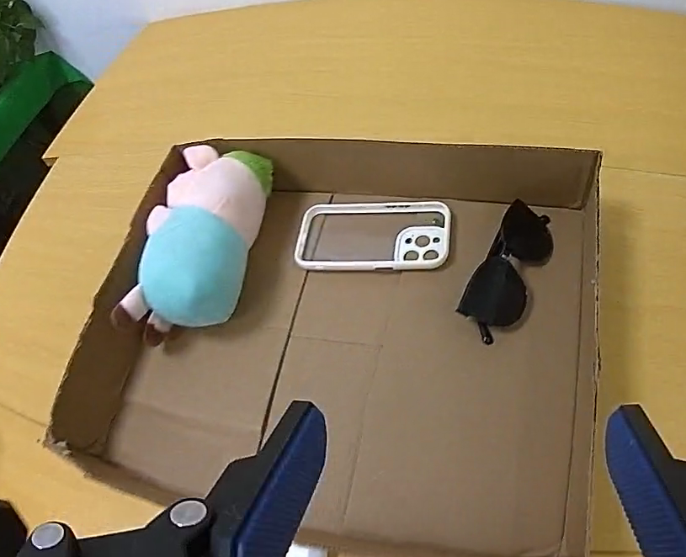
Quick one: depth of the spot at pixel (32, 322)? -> 57.4 cm.
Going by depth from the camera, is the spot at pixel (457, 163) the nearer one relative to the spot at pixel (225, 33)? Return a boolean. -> True
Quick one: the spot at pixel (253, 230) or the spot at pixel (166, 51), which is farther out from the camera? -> The spot at pixel (166, 51).
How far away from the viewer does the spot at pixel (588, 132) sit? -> 51.5 cm.
